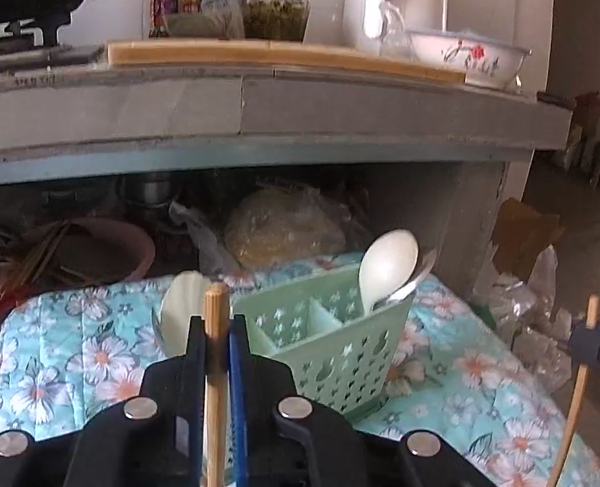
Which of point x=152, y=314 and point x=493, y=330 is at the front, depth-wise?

Point x=152, y=314 is closer to the camera.

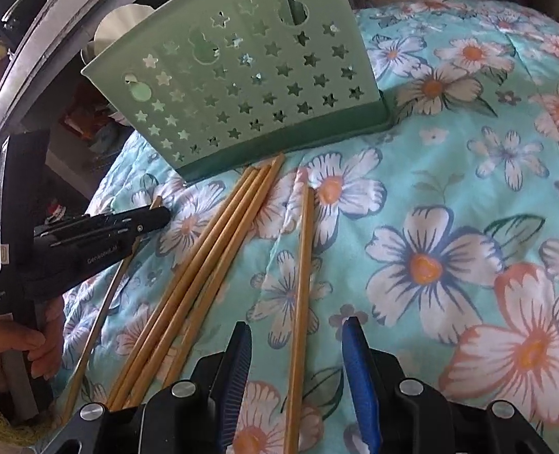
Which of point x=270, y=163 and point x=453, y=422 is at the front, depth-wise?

Point x=453, y=422 is closer to the camera.

